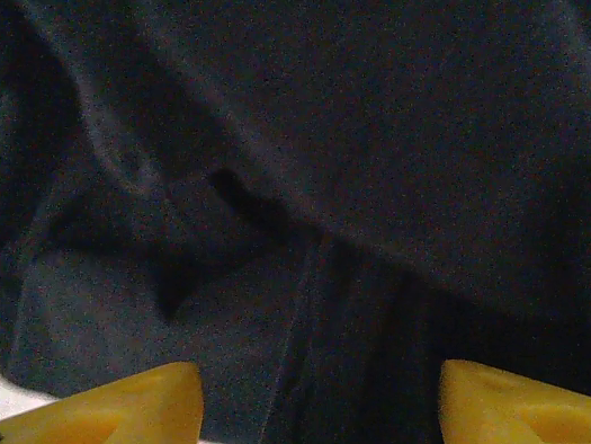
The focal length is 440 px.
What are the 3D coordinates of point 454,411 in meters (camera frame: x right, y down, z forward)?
(0.030, 0.036, 0.082)

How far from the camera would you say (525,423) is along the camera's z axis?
66 mm

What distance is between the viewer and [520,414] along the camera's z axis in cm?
6.8

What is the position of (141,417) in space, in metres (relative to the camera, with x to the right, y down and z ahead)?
(-0.024, 0.031, 0.070)

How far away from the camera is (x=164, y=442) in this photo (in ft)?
0.249

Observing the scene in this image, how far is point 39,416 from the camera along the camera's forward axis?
2.79 inches

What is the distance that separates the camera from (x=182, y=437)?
0.084 metres

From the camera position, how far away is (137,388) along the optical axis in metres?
0.080

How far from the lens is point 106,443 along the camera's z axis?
64mm

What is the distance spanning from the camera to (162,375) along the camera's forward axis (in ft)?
0.276
